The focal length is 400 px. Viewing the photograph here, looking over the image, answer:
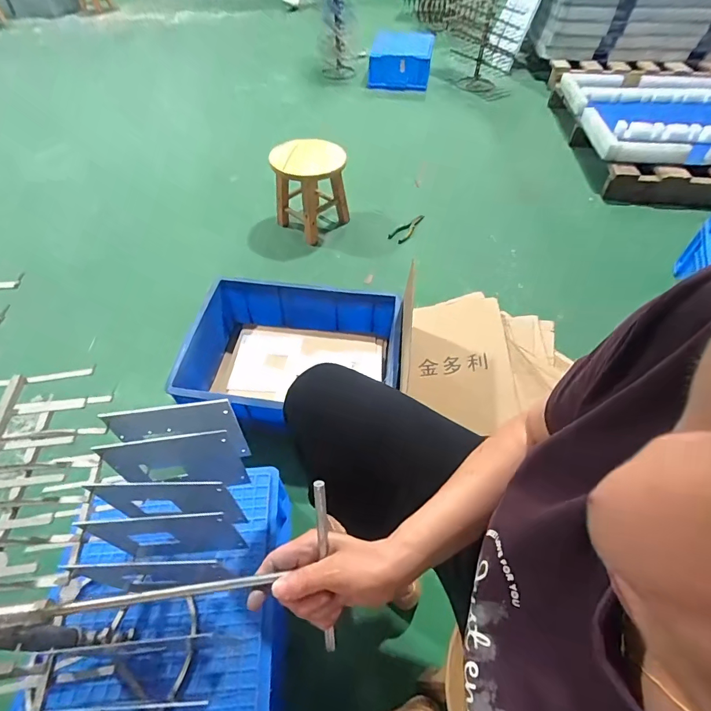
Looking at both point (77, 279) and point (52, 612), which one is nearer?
point (52, 612)

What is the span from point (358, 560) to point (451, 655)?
0.923 feet

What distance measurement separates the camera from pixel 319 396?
549mm

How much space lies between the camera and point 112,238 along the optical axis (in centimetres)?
168.7

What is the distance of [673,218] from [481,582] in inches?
76.75

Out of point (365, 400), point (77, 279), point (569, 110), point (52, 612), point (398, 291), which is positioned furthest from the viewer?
point (569, 110)

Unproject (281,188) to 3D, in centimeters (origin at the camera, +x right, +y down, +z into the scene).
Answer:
(-27.5, -61.7, 149.3)

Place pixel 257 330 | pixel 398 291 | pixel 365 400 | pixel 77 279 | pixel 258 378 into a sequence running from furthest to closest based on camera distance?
pixel 77 279, pixel 398 291, pixel 257 330, pixel 258 378, pixel 365 400

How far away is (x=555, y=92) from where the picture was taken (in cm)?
232.0

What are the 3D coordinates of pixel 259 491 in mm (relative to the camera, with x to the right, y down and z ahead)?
(-176, 248, 738)

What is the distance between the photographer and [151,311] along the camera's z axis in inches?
71.03

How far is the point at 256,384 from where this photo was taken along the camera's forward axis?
99.4 cm

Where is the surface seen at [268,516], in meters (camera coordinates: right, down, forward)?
(-0.154, 0.286, 0.717)

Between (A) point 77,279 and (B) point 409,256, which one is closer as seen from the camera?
(B) point 409,256

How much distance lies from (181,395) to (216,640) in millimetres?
454

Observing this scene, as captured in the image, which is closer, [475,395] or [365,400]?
[365,400]

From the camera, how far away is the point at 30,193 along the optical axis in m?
1.593

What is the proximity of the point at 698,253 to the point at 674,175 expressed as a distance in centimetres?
50.6

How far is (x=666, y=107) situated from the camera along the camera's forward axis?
1920 millimetres

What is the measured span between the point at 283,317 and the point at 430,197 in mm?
885

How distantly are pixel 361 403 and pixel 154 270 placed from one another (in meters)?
1.588

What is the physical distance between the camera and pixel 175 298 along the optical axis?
185.2 cm

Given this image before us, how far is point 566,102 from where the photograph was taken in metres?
2.219
